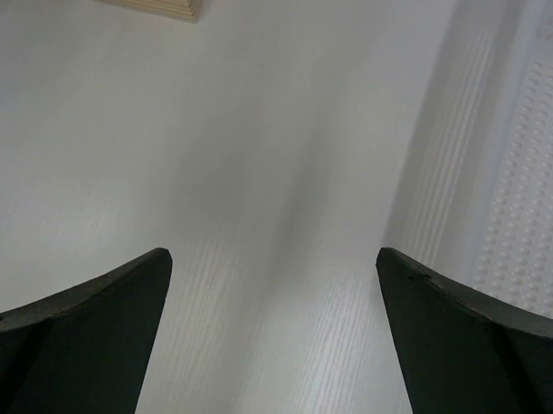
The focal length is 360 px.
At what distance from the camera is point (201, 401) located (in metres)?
0.307

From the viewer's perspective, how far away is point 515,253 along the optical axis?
12.54 inches

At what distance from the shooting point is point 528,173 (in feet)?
1.078

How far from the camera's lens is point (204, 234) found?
0.327 metres

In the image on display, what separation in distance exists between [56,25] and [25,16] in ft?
0.110

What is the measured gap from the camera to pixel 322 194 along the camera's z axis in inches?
12.99

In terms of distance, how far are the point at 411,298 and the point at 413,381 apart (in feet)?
0.086

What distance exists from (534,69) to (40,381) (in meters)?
0.441

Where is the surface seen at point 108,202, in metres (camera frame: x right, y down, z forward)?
(-0.158, -0.004, 0.332)

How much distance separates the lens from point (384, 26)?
35.3 cm

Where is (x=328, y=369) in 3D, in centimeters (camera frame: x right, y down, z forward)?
(4.6, 14.3, 30.9)

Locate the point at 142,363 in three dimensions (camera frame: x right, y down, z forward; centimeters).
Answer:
(-4.6, 5.4, 12.1)

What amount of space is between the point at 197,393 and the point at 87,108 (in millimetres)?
286

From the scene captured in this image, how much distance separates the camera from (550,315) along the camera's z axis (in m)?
0.311

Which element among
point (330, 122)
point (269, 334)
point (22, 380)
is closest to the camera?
point (22, 380)

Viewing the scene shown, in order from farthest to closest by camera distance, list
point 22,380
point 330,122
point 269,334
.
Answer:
point 330,122, point 269,334, point 22,380

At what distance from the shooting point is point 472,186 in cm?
32.8

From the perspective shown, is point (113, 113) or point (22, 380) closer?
point (22, 380)

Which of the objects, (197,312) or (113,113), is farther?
(113,113)

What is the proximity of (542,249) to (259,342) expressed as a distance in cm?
27.2

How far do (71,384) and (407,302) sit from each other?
9.7 centimetres

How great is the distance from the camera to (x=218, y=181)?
33.3 centimetres

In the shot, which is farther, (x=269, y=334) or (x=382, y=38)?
(x=382, y=38)
